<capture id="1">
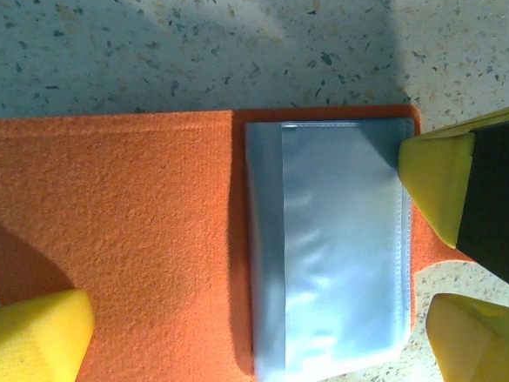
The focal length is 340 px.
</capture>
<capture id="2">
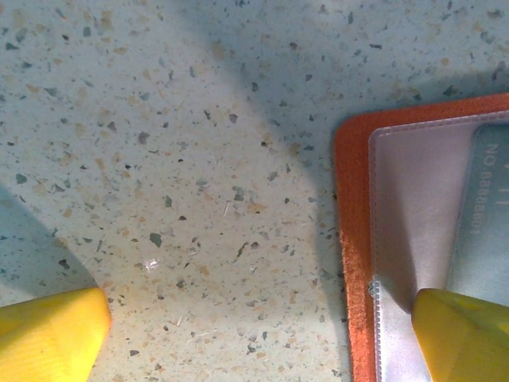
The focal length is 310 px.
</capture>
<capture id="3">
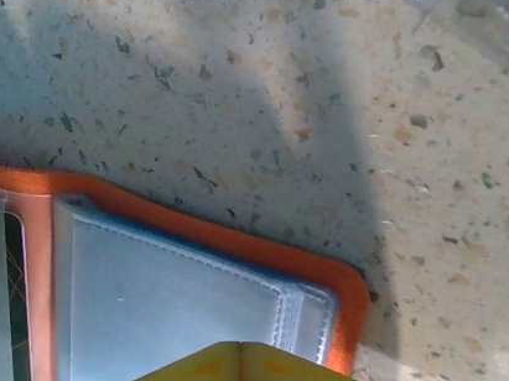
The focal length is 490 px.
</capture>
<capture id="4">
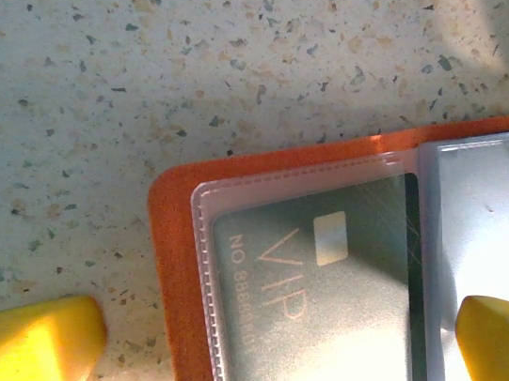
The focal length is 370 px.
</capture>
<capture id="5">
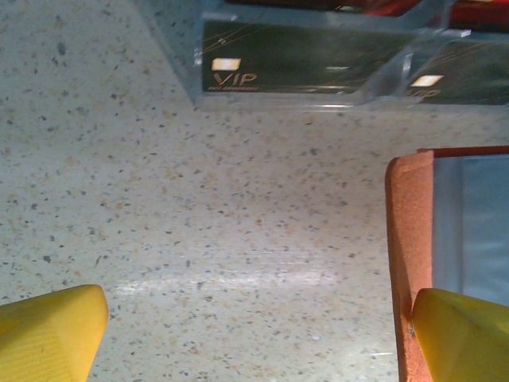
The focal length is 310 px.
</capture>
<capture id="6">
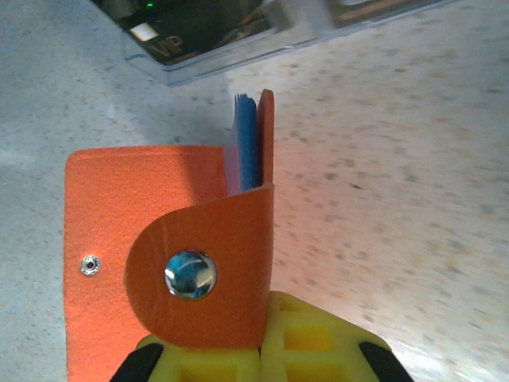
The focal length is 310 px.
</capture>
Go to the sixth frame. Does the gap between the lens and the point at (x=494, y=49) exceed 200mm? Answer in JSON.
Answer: {"value": false}
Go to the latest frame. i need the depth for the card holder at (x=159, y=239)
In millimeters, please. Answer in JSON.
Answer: {"value_mm": 61}
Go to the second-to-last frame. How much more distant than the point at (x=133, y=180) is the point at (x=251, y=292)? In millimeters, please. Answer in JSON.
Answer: {"value_mm": 30}
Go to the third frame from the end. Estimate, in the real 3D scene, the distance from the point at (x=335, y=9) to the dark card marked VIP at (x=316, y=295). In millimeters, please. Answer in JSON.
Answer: {"value_mm": 73}
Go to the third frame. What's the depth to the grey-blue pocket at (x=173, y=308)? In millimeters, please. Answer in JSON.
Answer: {"value_mm": 106}
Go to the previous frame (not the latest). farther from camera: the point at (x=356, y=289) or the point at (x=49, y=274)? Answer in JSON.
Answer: {"value": "point at (x=356, y=289)"}
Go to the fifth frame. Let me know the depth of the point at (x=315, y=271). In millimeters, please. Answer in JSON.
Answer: {"value_mm": 198}
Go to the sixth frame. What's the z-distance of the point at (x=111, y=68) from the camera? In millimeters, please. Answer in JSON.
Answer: {"value_mm": 222}
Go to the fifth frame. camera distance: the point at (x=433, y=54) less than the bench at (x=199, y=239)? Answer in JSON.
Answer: {"value": true}
